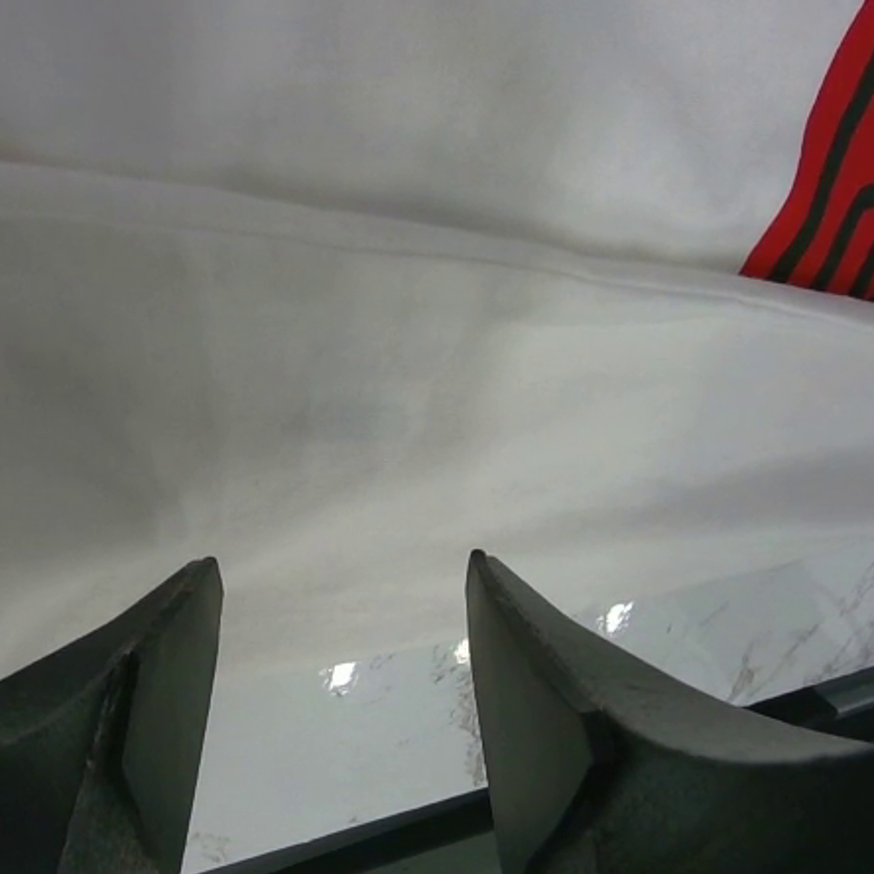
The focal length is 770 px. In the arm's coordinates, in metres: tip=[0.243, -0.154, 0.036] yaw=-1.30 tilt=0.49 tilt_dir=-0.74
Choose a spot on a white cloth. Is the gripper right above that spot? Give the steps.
White cloth: pixel (24, 378)
Going straight down, the gripper lands at: (287, 492)
Gap right in the image ≈ -0.046 m
Gap up in the image ≈ 0.040 m
Image right, in the arm's axes = (cos(yaw), sin(yaw)) = (cos(-1.30), sin(-1.30)) = (0.267, -0.964)
Image up, in the arm's axes = (-sin(yaw), cos(yaw)) = (0.964, 0.267)
Move = gap right × image right + gap up × image up = -0.046 × (0.267, -0.964) + 0.040 × (0.964, 0.267) = (0.026, 0.055) m
Goal = tip + move = (0.243, -0.154) + (0.026, 0.055) = (0.269, -0.099) m
Length of the move = √(0.026² + 0.055²) = 0.061 m
Lined up (within 0.02 m)? 0.061 ≥ 0.02, so no
